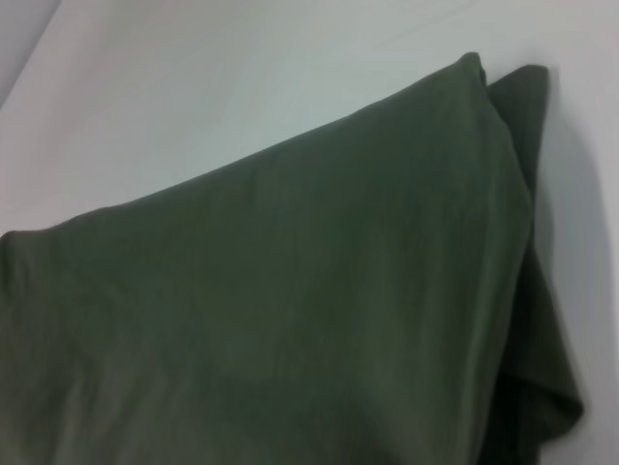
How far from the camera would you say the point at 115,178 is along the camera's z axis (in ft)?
1.761

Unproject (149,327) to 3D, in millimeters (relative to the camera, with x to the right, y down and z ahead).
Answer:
(-106, 59, 377)

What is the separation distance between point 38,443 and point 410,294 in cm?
28.1

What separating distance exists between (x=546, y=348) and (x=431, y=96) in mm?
159

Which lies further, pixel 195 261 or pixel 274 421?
pixel 195 261

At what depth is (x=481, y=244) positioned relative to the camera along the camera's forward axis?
0.255 meters

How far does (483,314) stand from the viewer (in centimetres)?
23.8

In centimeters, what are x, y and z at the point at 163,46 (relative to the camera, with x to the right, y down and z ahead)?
(-16.5, -20.6, 64.5)

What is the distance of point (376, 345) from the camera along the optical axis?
26.0 centimetres

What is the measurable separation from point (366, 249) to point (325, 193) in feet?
0.191

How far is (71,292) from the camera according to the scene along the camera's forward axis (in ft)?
1.518

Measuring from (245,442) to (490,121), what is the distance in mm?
195

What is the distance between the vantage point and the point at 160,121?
21.44 inches

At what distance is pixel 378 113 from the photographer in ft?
1.138

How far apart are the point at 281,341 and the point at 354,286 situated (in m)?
0.048

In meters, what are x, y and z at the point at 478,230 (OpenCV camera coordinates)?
(0.072, -0.002, 0.259)

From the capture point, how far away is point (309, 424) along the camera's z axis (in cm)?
26.2

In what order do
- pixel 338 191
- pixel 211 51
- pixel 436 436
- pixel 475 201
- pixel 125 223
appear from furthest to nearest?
pixel 211 51 > pixel 125 223 > pixel 338 191 > pixel 475 201 > pixel 436 436

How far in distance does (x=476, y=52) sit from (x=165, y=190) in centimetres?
25.8

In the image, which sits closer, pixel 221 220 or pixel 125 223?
pixel 221 220

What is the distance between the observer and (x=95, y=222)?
20.10 inches

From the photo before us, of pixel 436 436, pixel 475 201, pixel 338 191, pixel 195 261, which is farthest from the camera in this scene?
pixel 195 261

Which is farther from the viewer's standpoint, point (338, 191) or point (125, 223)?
point (125, 223)
